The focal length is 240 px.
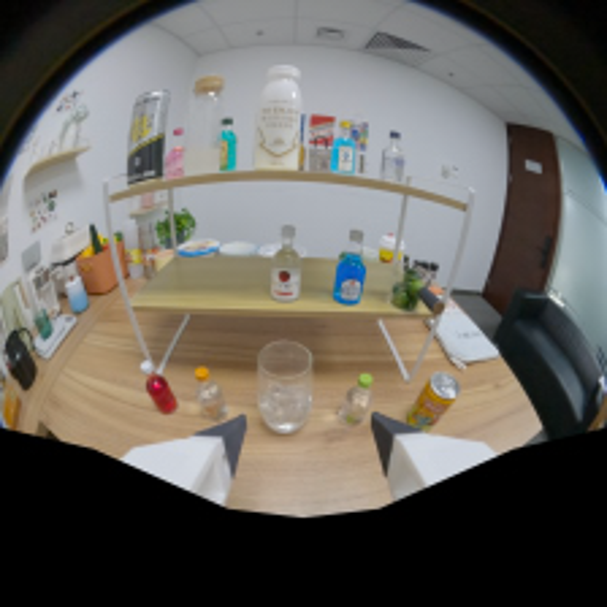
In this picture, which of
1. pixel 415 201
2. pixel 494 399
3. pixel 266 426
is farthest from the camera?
pixel 415 201

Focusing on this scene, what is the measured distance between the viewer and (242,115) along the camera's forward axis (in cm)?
145.4

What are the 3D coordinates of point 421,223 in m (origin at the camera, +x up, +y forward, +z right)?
(0.811, 2.044, 1.166)

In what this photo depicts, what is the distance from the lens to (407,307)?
0.31 metres

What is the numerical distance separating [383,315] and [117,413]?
18.36 inches

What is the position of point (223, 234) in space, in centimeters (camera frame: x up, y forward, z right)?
(65.3, 203.1, -73.8)

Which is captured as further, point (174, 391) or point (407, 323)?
point (407, 323)

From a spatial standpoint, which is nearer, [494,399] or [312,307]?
[312,307]

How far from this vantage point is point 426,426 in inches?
11.68

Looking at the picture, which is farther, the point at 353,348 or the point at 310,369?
the point at 353,348

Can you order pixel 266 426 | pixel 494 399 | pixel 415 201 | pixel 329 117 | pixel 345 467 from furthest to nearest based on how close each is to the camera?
1. pixel 415 201
2. pixel 329 117
3. pixel 494 399
4. pixel 266 426
5. pixel 345 467

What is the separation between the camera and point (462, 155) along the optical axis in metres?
1.63

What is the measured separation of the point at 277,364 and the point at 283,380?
0.07 meters

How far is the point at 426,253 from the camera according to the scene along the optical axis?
7.271 ft

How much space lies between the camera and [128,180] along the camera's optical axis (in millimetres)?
204

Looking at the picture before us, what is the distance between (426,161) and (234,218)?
1.90 metres

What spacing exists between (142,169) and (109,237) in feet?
0.33

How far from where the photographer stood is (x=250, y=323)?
1.766 ft

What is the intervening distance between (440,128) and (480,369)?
7.774 ft

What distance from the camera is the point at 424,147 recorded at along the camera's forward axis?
1635 mm

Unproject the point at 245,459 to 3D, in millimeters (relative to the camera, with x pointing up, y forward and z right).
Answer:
(-211, 267, -80)

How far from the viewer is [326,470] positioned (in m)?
0.26

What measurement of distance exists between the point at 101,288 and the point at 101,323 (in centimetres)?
20.0
